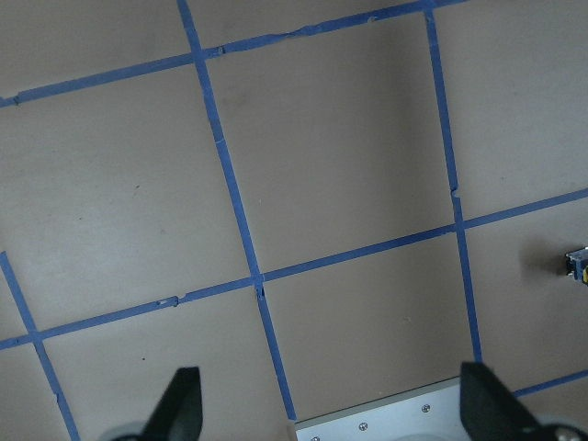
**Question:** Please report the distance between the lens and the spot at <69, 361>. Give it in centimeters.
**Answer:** 47.2 cm.

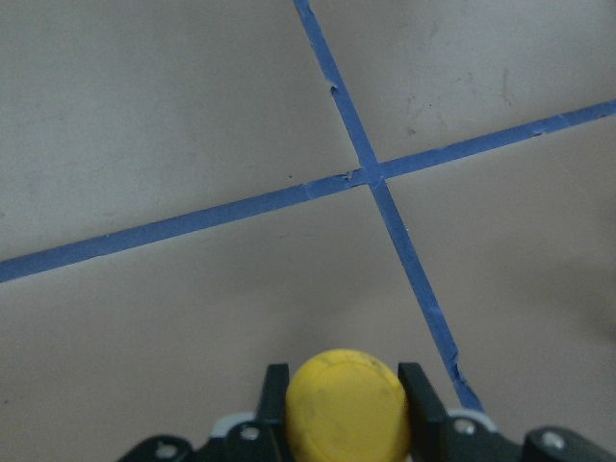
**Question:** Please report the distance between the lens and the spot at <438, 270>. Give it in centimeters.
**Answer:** 23.7 cm.

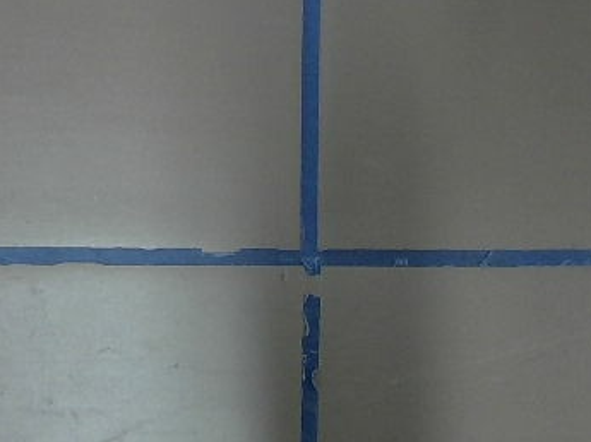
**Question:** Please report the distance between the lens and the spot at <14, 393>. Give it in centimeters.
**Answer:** 45.5 cm.

